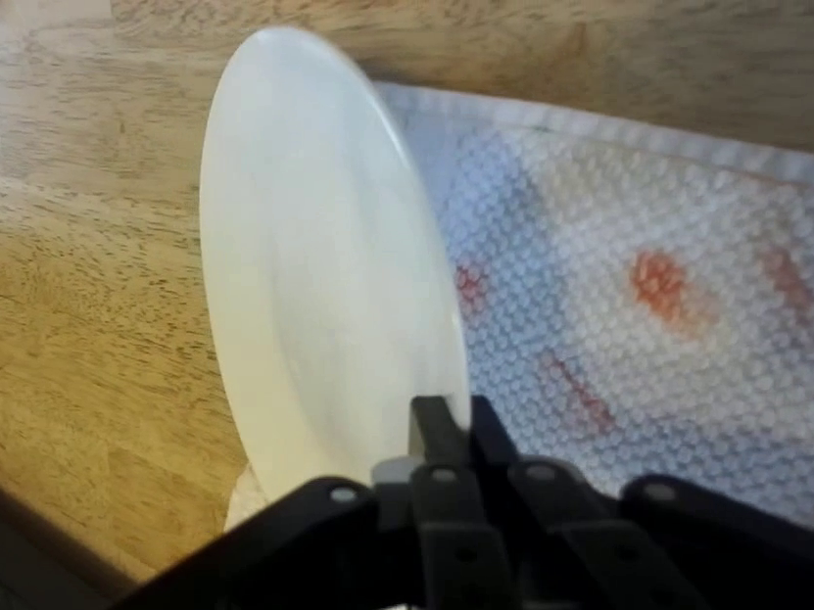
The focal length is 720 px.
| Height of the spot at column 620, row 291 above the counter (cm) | 1.7 |
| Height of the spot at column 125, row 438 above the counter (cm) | 0.0 |
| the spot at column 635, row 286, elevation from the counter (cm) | 1.7 |
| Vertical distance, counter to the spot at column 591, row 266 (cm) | 1.7 |
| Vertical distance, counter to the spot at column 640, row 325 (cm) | 1.9 |
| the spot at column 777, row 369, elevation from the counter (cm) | 1.8 |
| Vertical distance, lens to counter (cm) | 20.3 |
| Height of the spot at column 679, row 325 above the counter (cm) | 2.0 |
